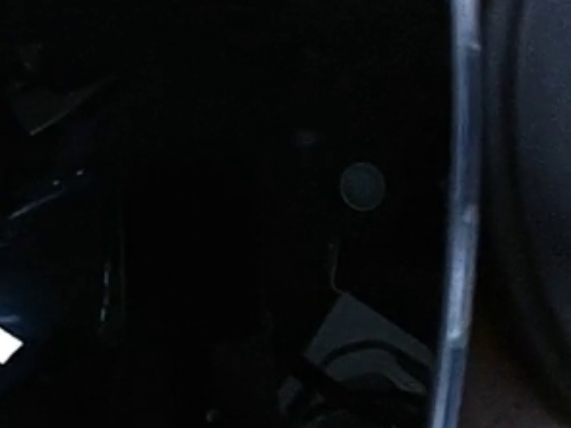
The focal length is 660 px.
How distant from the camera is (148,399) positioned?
0.289 feet

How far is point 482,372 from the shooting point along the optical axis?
0.100m

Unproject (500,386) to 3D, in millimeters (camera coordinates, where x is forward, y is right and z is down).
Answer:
(101, 36, 27)

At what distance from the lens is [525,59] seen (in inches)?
3.43

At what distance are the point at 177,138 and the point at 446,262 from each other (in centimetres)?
4.2

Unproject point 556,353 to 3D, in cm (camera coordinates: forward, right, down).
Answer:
(8.9, 4.0, 1.9)

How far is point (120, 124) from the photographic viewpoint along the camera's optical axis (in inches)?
3.47

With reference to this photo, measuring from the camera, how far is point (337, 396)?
91mm

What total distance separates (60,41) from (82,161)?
0.058ft

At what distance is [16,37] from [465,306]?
7.5cm

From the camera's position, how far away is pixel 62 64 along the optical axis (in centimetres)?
8.7

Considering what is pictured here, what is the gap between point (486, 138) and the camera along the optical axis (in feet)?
0.298

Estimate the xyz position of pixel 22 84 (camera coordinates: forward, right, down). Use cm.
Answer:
(8.6, -3.6, -1.9)

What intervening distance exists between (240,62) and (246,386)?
0.148 feet

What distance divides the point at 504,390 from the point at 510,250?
0.026 meters

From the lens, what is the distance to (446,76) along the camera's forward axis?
0.307 feet

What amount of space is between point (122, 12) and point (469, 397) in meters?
0.079

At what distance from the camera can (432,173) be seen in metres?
0.093
